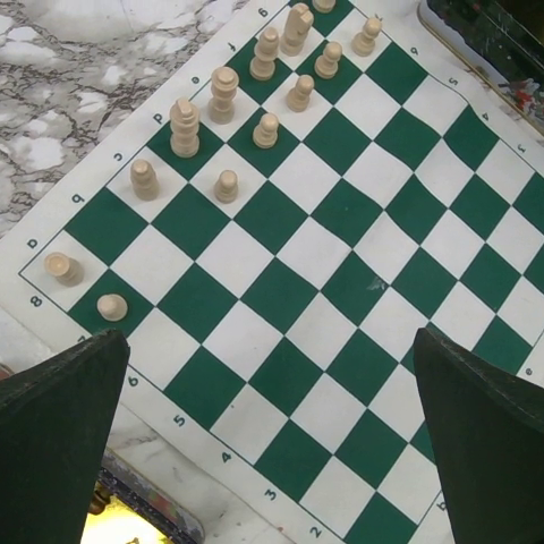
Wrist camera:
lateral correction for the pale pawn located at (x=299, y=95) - Right.
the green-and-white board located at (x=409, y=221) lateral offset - Right by 91 millimeters.
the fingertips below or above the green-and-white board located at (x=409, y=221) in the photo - Below.
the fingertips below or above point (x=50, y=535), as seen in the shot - Above.
